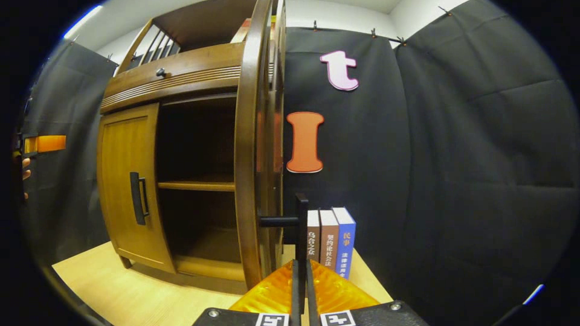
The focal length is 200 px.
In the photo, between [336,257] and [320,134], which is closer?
[336,257]

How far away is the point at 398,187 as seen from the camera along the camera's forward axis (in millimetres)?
839

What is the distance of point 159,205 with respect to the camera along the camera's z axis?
0.40 metres

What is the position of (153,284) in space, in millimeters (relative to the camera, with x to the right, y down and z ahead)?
(-458, 449, 391)

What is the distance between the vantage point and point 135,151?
0.38 m

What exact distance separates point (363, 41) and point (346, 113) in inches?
23.20

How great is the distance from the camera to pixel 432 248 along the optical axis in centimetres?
60.6

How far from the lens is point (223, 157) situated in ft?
2.42

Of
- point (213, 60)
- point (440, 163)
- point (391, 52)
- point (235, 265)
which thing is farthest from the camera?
point (391, 52)

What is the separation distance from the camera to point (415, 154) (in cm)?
82.7

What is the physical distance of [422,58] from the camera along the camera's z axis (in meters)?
0.71

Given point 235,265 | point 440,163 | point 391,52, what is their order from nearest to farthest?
point 235,265
point 440,163
point 391,52

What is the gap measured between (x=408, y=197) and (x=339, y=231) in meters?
0.64

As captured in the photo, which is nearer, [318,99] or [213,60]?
[213,60]

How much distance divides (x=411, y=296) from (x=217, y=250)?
3.169ft

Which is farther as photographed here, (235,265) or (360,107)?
(360,107)

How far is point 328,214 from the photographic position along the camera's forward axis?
0.51 m

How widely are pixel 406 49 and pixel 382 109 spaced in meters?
0.54

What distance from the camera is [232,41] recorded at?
52.5 cm

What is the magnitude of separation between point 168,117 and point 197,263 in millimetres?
500

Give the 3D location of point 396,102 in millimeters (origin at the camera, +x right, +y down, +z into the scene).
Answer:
(556, -368, 859)

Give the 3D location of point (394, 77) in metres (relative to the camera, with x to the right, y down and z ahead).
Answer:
(0.581, -0.549, 0.867)

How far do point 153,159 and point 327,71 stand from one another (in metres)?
0.89
